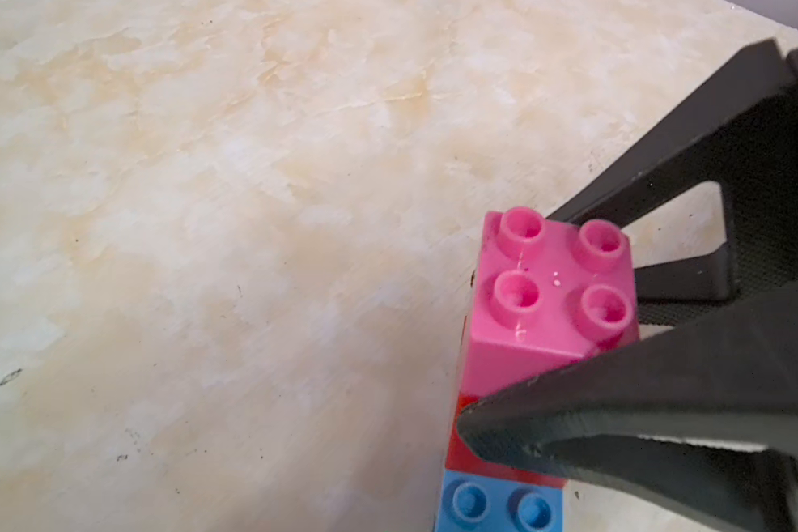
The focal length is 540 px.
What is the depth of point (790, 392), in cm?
6.9
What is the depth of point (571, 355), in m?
0.10
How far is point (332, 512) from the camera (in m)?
0.19
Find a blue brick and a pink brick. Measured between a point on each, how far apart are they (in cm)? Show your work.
Blue brick: pixel (487, 506), depth ≈ 12.0 cm
Pink brick: pixel (552, 311), depth ≈ 10.4 cm
Offset in the image plane ≈ 4.3 cm
Depth offset = 12.0 − 10.4 = 1.6 cm
Distance = √(offset in the image plane² + depth offset²) = √(4.3² + 1.6²) = 4.6 cm
